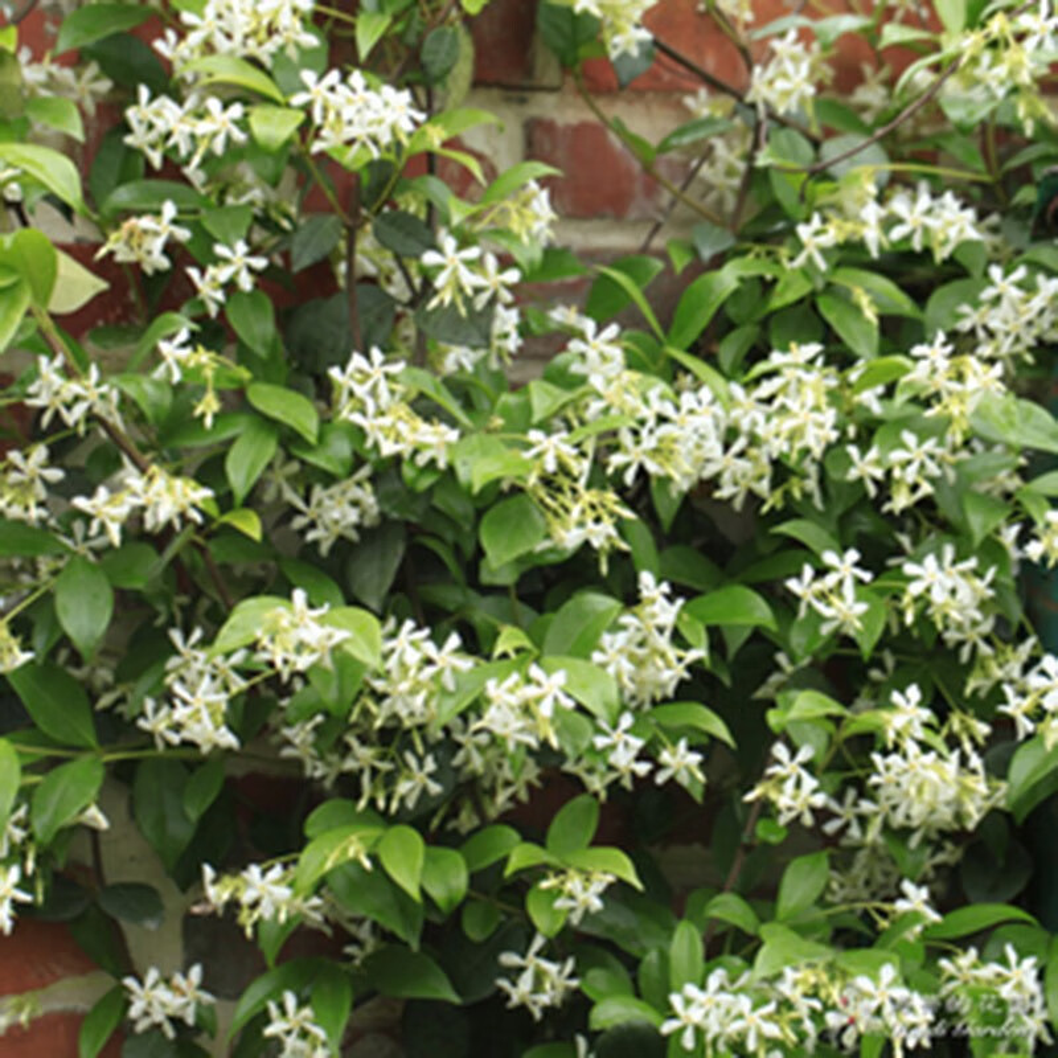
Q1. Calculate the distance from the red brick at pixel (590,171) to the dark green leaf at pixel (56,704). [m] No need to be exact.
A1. About 0.46m

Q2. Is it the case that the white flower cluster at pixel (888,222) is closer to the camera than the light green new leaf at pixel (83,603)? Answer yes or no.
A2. No

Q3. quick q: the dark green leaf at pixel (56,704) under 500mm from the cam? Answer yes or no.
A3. No

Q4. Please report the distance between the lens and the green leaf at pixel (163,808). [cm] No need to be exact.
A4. About 128cm

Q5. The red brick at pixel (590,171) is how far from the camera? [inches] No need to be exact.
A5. About 56in

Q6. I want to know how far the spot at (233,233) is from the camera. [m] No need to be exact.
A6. About 1.25m

